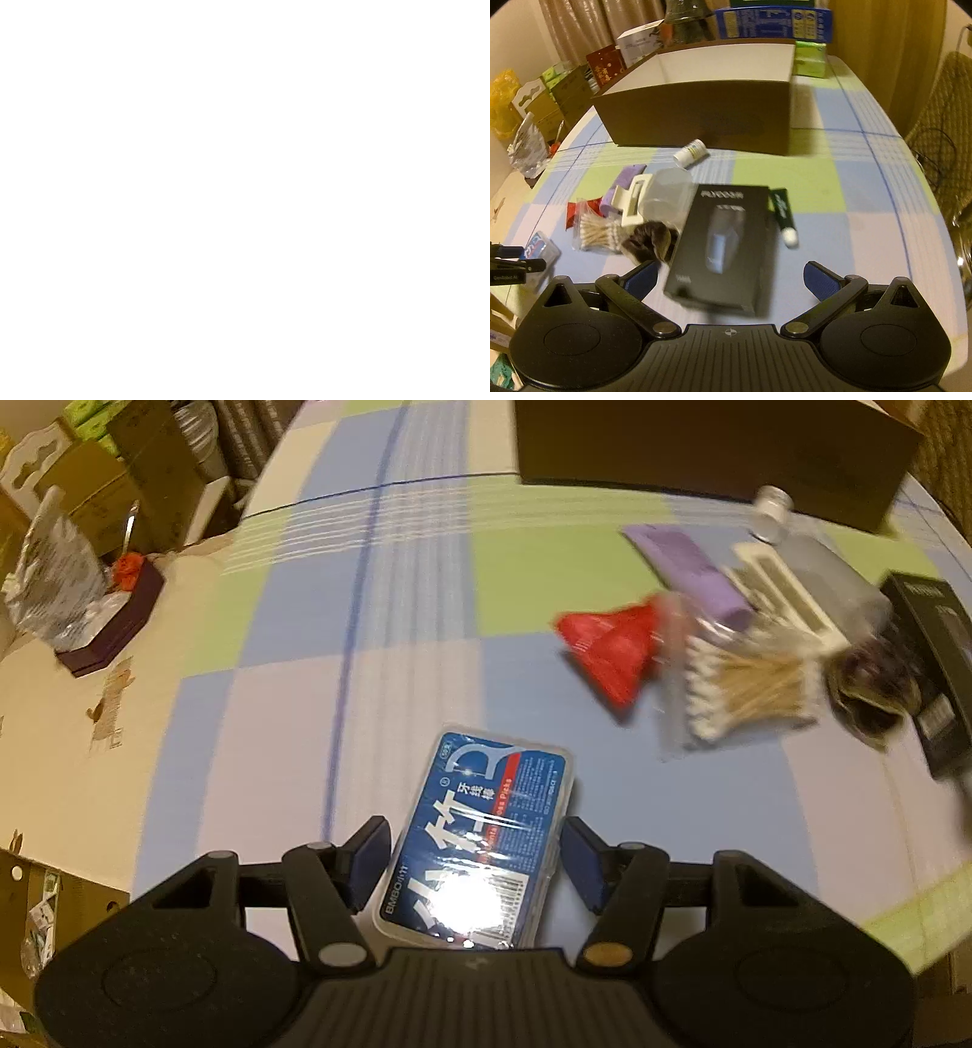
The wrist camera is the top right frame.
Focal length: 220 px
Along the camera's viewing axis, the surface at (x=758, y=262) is 18 cm out.
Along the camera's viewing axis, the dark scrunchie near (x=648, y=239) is 23 cm out.
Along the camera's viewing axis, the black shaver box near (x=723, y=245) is 19 cm out.
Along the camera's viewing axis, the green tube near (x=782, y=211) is 25 cm out.
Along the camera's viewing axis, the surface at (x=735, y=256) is 19 cm out.
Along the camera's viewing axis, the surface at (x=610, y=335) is 5 cm out.
